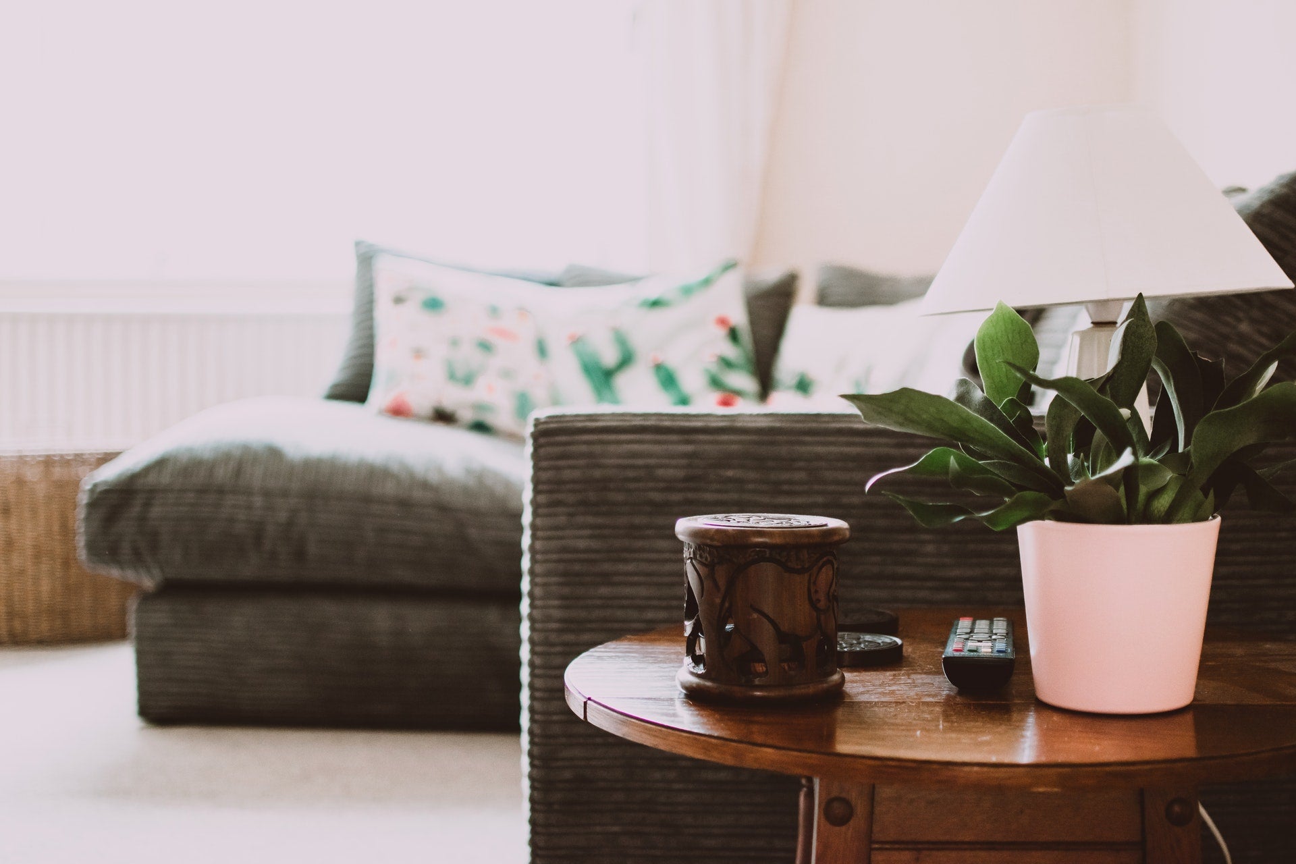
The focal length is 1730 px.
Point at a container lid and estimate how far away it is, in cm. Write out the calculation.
Pixel: (761, 528)
Edge pixels: (676, 528), (849, 530)
Size in the image = sqrt((849 - 676)^2 + (530 - 528)^2) = 173 px
True size ≈ 12.3 cm
Depth = focal length * true size / size in the image = 1730 * 12.3 / 173 = 123.0 cm
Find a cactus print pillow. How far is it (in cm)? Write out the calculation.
Pixel: (652, 343)
Edge pixels: (546, 343), (750, 343)
Size in the image = 750 - 546 = 204 px
True size ≈ 31.9 cm
Depth = focal length * true size / size in the image = 1730 * 31.9 / 204 = 270.5 cm
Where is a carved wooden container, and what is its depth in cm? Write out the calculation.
Pixel: (761, 605)
Edge pixels: (760, 700), (761, 513)
Size in the image = sqrt((761 - 760)^2 + (700 - 513)^2) = 187 px
True size ≈ 13.2 cm
Depth = focal length * true size / size in the image = 1730 * 13.2 / 187 = 122.1 cm
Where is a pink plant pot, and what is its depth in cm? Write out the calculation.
Pixel: (1116, 613)
Edge pixels: (1093, 711), (1137, 525)
Size in the image = sqrt((1137 - 1093)^2 + (711 - 525)^2) = 191 px
True size ≈ 13.4 cm
Depth = focal length * true size / size in the image = 1730 * 13.4 / 191 = 121.4 cm
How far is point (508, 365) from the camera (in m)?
2.63
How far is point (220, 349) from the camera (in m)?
3.44
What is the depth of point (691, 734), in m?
1.17
